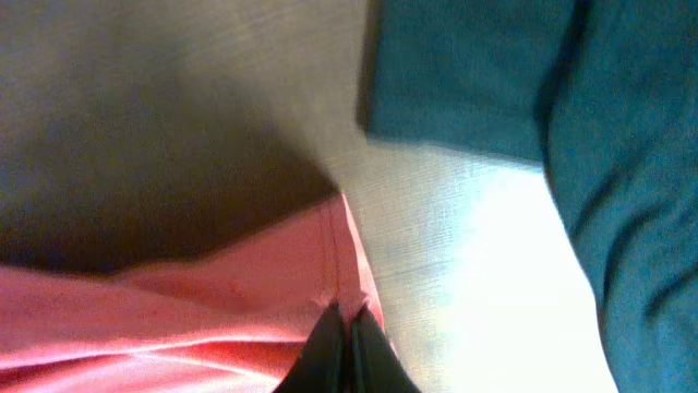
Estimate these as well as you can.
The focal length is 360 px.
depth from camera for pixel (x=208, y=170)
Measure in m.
It's roughly 0.217 m from the lens.
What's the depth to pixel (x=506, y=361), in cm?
It's roughly 26.0 cm from the lens.
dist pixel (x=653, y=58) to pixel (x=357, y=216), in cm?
That's roughly 17.6 cm.
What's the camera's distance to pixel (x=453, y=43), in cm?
It's roughly 18.1 cm from the lens.
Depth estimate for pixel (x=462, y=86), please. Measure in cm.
18.9 cm or so.
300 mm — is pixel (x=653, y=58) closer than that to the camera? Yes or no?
yes
